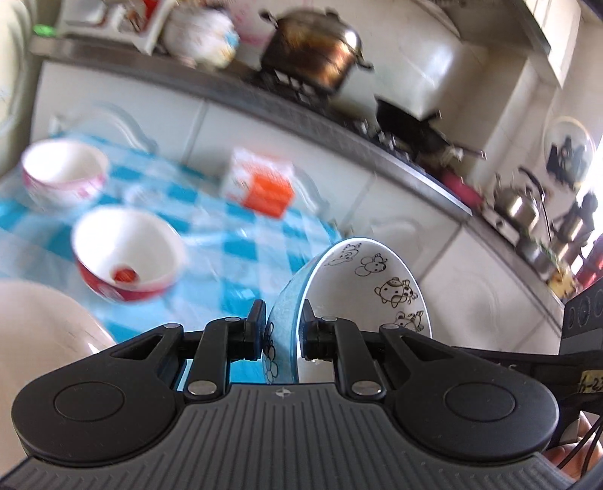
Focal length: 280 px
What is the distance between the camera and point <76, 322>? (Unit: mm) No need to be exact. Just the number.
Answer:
154
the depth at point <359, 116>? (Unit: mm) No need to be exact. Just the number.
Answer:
1028
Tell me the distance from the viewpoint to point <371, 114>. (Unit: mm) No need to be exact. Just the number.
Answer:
1030
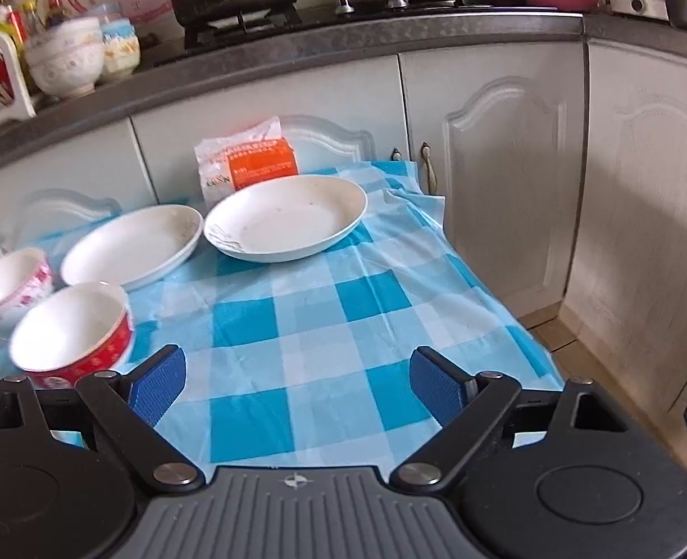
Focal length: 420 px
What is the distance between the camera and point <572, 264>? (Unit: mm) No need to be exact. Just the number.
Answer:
884
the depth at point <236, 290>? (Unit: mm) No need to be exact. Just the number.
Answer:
387
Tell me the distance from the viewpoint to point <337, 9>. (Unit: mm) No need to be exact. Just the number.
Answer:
571
